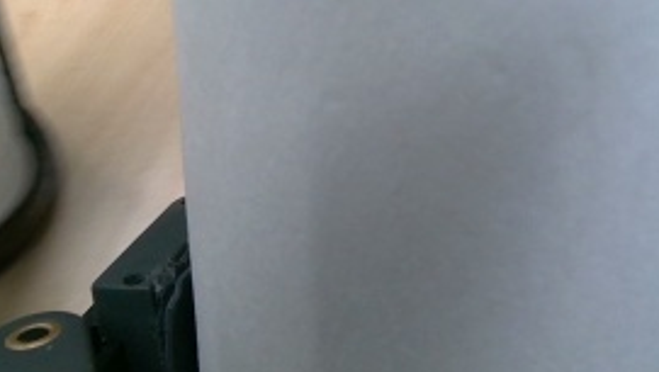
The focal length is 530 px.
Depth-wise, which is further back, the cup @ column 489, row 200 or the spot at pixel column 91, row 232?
the spot at pixel column 91, row 232
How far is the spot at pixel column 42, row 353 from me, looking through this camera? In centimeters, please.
6.2 centimeters
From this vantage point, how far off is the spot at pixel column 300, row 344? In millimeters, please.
56 millimeters
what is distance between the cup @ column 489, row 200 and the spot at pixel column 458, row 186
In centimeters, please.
0.3 centimeters
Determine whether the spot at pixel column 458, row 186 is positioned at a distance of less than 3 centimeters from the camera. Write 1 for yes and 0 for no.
0
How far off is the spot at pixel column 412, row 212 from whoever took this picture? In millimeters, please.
47 millimeters
